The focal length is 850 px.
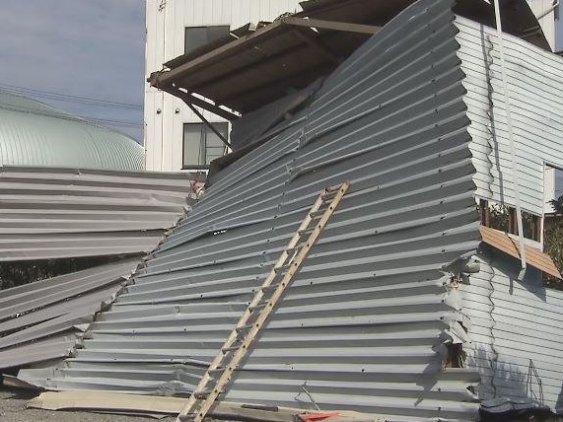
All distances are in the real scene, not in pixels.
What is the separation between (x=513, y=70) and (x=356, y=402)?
14.2 ft

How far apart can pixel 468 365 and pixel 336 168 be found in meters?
3.52

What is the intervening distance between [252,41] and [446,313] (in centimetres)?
649

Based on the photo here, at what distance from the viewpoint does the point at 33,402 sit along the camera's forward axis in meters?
11.7

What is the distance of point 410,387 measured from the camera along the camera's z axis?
351 inches

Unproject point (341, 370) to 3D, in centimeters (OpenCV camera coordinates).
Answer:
(68, 179, 957)

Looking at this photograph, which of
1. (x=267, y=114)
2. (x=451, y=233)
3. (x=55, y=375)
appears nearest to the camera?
(x=451, y=233)

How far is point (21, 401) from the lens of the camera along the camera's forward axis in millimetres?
12503

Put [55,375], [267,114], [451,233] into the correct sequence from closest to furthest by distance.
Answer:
[451,233]
[55,375]
[267,114]

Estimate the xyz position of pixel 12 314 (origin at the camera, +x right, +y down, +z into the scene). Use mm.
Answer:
(-4861, 1861, 15492)

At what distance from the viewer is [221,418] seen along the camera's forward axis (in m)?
10.0

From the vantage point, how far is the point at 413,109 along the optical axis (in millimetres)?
10175

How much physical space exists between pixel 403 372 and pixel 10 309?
912 centimetres

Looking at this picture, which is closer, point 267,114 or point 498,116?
point 498,116

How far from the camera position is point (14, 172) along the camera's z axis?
55.4ft

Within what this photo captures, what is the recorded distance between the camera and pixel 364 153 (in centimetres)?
1087

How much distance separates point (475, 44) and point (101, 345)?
739 cm

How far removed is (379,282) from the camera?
31.8ft

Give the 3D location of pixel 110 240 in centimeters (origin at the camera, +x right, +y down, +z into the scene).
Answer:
(-312, 53, 1567)

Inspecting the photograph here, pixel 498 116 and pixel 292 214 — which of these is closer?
pixel 498 116

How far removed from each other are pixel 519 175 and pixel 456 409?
113 inches

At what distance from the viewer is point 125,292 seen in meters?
14.5

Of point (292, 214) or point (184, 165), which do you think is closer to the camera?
point (292, 214)
